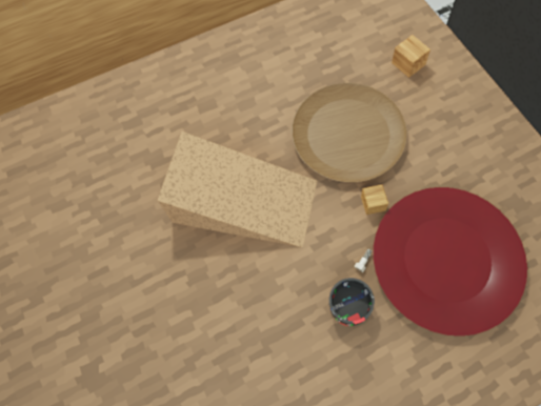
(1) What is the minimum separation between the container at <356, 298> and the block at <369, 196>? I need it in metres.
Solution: 0.108
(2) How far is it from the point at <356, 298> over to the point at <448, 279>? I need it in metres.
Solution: 0.136
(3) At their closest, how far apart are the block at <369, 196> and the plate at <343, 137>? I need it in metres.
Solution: 0.018
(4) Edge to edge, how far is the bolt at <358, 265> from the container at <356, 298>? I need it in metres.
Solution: 0.021
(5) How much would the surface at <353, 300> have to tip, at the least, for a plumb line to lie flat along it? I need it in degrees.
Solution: 90
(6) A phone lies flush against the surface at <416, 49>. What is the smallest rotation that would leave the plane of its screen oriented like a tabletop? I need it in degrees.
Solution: 0
